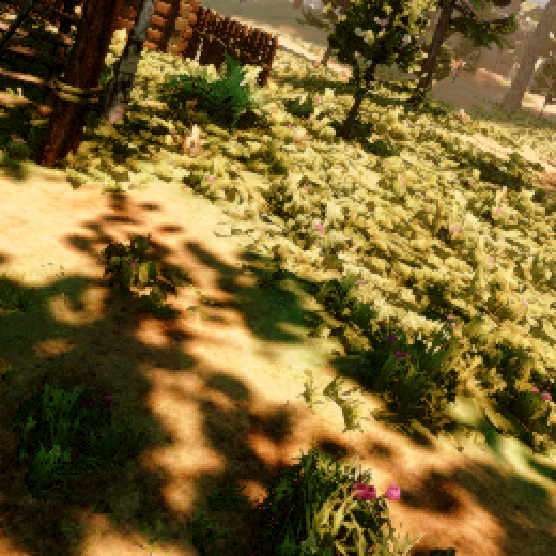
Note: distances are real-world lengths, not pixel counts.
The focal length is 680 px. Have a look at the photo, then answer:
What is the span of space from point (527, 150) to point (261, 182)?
10.7 m

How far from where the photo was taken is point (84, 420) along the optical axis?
3.36 meters

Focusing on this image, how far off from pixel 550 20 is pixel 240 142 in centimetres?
3151

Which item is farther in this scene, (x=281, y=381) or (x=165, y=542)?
(x=281, y=381)

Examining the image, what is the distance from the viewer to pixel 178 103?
8.92 metres

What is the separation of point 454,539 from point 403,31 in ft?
30.6

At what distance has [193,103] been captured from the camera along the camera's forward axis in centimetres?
847

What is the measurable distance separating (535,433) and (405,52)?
8.59m

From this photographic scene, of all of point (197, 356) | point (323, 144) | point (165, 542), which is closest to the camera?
point (165, 542)

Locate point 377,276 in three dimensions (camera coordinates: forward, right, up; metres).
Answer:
(6.12, 0.87, 0.05)

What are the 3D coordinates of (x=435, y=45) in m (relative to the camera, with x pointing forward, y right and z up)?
(16.57, 3.96, 5.89)

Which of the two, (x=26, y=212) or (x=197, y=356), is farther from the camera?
(x=26, y=212)

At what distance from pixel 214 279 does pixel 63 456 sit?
2.27m

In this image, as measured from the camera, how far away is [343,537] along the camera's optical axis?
11.1 feet

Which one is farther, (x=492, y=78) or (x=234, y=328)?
(x=492, y=78)

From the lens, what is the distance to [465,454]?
14.1 feet

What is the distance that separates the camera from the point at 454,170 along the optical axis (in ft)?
40.9

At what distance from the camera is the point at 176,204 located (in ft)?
20.4

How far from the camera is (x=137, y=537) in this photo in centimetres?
298

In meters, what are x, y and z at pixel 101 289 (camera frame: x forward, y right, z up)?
(4.52, -1.15, -0.05)

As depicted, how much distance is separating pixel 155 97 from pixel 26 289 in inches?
206

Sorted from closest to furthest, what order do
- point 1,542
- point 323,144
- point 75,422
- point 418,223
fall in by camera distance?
point 1,542 → point 75,422 → point 418,223 → point 323,144

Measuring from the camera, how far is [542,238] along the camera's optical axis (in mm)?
10421
